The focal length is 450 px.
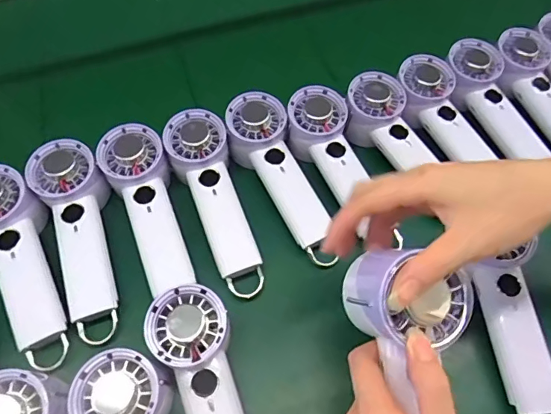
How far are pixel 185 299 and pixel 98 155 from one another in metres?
0.180

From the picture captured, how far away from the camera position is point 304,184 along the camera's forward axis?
46.7 cm

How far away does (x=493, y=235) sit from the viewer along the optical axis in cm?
26.6

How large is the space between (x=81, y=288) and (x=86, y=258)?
2.7cm

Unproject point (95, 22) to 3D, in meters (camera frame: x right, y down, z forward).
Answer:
(-0.407, -0.419, 1.015)

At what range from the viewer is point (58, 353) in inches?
16.40

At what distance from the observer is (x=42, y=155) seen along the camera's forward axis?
455 millimetres

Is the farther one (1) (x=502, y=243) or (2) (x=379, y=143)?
(2) (x=379, y=143)

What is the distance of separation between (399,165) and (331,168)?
0.082m

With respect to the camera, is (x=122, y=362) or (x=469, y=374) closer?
(x=122, y=362)

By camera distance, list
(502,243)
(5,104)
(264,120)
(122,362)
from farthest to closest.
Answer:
(5,104), (264,120), (122,362), (502,243)

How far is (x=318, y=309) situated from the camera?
44.4 centimetres

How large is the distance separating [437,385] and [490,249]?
8.3 cm

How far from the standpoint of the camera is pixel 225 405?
14.08 inches

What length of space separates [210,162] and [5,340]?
245 millimetres

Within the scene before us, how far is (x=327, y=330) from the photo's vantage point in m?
0.441

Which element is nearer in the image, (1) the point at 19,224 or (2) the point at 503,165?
(2) the point at 503,165

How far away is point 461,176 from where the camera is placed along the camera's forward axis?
28.1 centimetres

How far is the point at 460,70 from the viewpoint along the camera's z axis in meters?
0.516

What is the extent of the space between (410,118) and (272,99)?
168 mm

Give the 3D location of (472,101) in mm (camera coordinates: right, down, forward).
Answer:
(231, -124, 520)

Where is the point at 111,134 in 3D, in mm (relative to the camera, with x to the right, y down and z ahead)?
(-167, -75, 463)

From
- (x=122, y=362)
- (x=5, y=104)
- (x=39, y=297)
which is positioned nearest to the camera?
(x=122, y=362)
